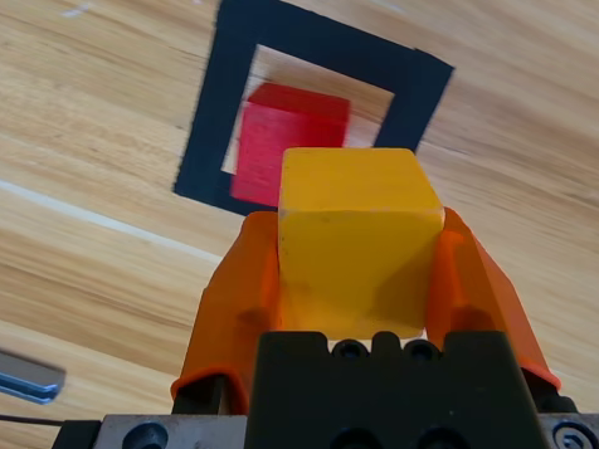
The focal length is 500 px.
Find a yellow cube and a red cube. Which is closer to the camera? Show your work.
Yellow cube: at (361, 211), depth ≈ 11.6 cm
Red cube: at (286, 117), depth ≈ 18.3 cm
Comparison: 11.6 < 18.3
Answer: yellow cube
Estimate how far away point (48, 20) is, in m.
0.214
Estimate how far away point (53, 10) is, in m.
0.212
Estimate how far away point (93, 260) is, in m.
0.264
